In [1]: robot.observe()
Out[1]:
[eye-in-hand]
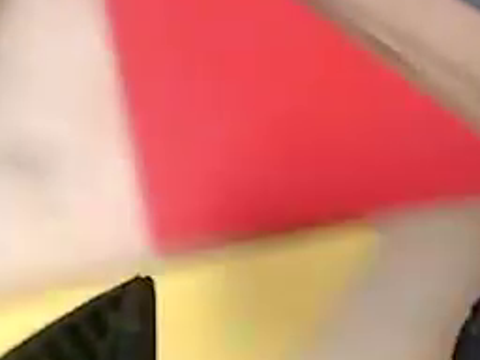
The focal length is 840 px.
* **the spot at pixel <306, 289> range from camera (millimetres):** 155
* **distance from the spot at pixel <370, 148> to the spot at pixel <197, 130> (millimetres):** 31
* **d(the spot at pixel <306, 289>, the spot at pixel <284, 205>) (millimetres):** 16
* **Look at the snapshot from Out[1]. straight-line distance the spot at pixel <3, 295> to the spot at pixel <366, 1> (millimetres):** 85
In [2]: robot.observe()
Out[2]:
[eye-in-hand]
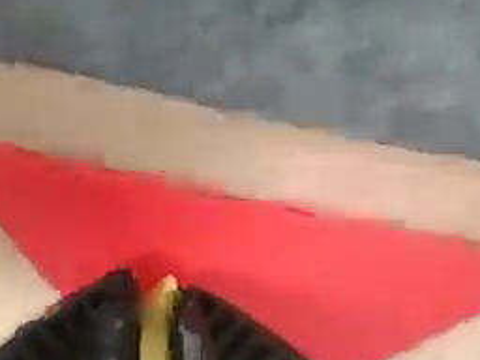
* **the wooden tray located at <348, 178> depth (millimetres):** 135
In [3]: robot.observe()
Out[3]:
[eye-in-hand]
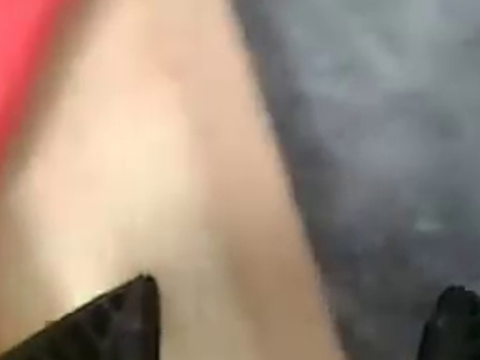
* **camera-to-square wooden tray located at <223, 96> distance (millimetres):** 108
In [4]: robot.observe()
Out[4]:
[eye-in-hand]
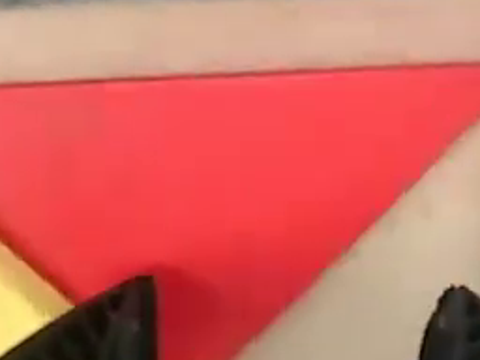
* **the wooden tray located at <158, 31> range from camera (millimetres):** 116
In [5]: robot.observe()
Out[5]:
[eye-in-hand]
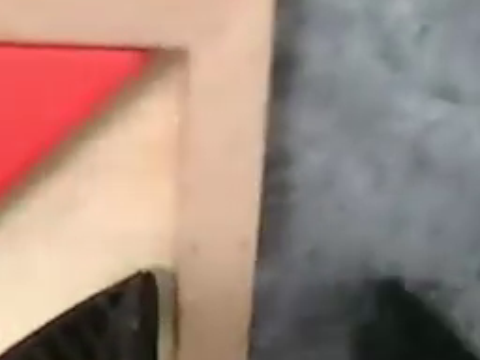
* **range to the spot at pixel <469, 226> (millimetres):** 120
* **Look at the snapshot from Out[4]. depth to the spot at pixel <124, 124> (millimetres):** 119
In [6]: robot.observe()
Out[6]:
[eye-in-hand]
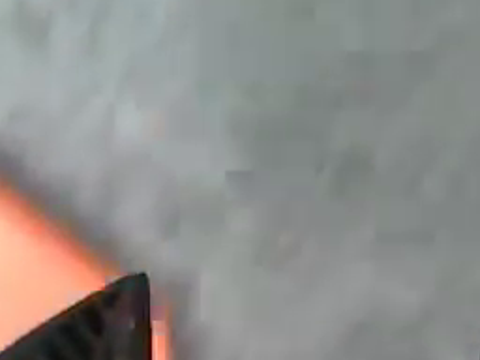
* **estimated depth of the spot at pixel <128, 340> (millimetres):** 115
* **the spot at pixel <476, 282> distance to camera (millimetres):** 167
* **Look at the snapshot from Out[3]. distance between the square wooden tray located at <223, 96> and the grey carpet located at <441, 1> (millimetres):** 32
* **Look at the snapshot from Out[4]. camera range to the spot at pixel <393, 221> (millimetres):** 135
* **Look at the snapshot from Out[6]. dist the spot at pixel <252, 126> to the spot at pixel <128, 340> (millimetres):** 53
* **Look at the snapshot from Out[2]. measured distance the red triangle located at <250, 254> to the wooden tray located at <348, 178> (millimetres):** 20
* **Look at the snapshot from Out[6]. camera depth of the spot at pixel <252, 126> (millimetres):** 154
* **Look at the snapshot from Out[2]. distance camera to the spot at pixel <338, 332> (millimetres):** 146
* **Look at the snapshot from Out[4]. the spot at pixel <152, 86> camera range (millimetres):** 118
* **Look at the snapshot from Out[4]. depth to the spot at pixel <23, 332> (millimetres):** 122
